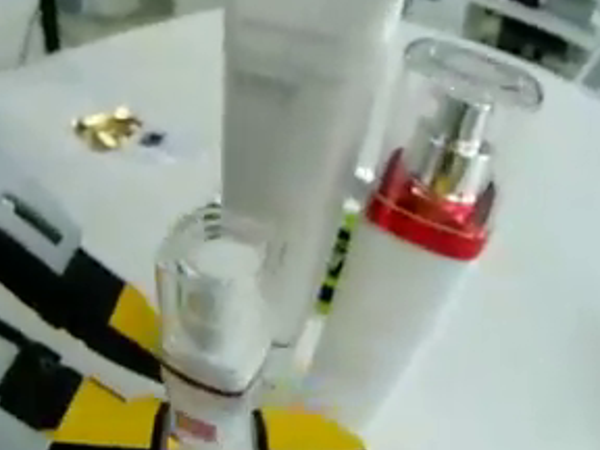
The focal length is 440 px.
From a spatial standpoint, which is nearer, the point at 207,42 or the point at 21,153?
the point at 21,153

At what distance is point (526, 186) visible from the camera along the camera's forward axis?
0.41m

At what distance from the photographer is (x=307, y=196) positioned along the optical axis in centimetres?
14.2

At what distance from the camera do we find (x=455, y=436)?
0.655 ft

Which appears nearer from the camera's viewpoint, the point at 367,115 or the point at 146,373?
the point at 367,115

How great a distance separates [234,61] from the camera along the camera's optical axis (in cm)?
13.4

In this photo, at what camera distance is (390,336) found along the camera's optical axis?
14.0cm

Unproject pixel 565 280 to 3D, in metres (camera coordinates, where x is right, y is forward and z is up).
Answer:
(0.217, 0.309, -0.046)

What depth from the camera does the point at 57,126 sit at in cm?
37.5

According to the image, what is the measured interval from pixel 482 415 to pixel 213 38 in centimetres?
63.1

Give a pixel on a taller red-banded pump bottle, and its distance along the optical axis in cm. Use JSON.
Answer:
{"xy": [417, 244], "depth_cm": 12.0}

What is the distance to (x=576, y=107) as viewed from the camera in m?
0.70

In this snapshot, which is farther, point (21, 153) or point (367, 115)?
point (21, 153)

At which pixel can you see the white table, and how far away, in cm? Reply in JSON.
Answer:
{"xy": [542, 307], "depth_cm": 28.2}

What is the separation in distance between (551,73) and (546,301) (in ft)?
2.67

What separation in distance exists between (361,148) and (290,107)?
0.083 ft

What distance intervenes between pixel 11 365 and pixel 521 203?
0.41 m

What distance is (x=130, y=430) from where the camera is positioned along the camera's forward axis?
0.281ft

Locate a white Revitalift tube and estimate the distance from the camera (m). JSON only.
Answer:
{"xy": [296, 98], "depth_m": 0.128}

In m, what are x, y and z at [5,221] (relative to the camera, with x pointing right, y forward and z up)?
(-0.098, 0.124, 0.000)
